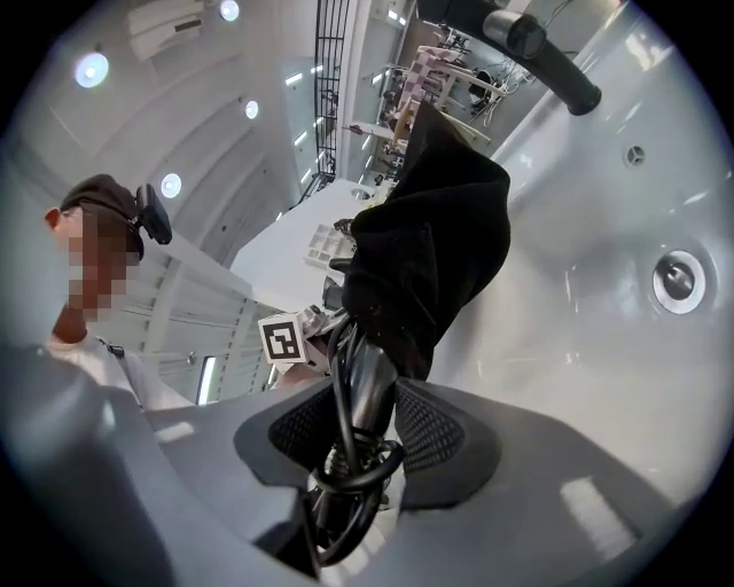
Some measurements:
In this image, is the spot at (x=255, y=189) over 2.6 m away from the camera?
Yes.

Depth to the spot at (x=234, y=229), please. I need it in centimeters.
Approx. 539.3 cm.

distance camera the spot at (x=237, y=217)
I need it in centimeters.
Approx. 536.6 cm.

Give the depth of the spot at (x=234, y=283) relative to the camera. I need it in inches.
Approx. 88.4 in.

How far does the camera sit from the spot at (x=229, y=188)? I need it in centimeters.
Approx. 452.4 cm.

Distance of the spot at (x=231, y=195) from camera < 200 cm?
No.

